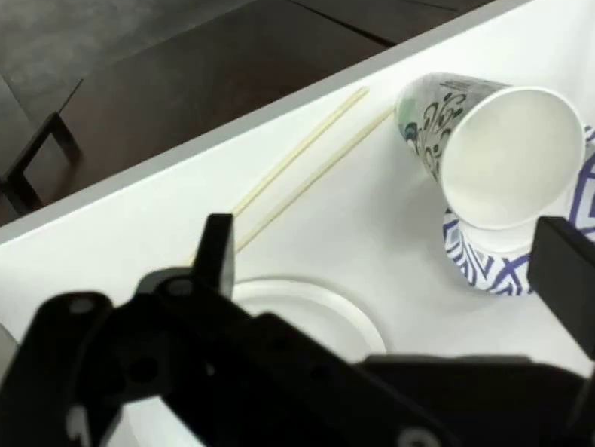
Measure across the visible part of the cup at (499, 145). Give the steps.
Physical size ≈ 8.5 cm
Endpoints: (439, 183), (568, 102)
Size in pixels = sqrt((568 - 439)^2 + (183 - 102)^2) = 152 px
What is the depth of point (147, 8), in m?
1.177
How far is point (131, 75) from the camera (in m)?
0.932
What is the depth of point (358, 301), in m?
0.476
